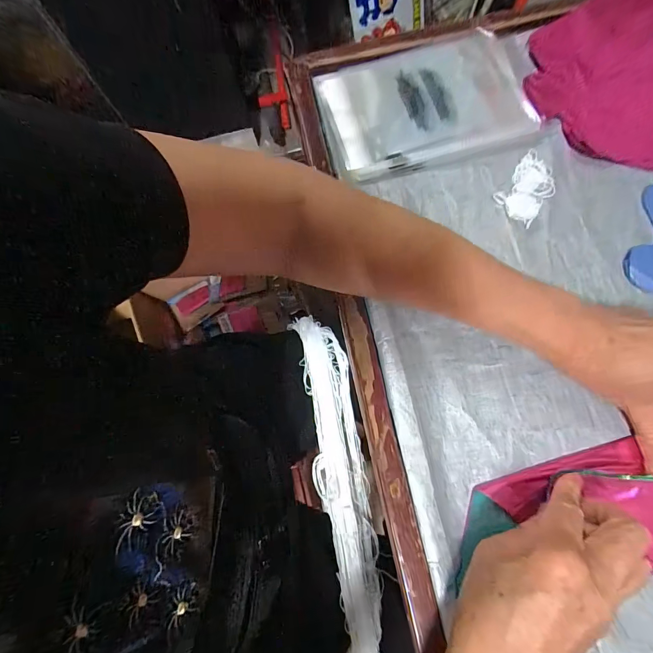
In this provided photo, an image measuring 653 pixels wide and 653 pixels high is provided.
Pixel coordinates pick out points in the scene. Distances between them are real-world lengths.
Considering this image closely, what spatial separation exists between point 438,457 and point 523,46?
1.445ft

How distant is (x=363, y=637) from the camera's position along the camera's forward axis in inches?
15.07

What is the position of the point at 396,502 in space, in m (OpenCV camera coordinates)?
(0.053, 0.132, 0.267)

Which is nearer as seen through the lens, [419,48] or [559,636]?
[559,636]

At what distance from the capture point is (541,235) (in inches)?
13.02

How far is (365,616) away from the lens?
0.389 meters

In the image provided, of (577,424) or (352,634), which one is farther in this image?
(352,634)

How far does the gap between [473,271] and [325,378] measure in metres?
0.271

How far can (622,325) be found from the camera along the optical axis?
0.255 meters

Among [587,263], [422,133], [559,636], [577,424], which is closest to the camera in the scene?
[559,636]

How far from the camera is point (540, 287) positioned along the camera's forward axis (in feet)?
0.877

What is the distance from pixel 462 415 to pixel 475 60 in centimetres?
36.4

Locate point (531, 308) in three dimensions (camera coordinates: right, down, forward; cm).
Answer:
(14.7, -1.3, 25.6)

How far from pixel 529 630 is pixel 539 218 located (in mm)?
313

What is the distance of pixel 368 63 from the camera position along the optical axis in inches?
15.31

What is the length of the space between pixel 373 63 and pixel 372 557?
0.560 meters

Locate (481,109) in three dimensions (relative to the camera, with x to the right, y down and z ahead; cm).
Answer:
(15.8, -21.9, 36.4)

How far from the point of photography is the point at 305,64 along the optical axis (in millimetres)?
391

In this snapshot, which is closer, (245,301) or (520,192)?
(520,192)

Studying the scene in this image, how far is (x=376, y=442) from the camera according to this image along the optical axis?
10.99 inches

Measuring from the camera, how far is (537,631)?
0.638ft

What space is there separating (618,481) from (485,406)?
10.4cm

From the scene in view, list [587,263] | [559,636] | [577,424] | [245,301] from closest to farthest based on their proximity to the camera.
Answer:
1. [559,636]
2. [577,424]
3. [587,263]
4. [245,301]
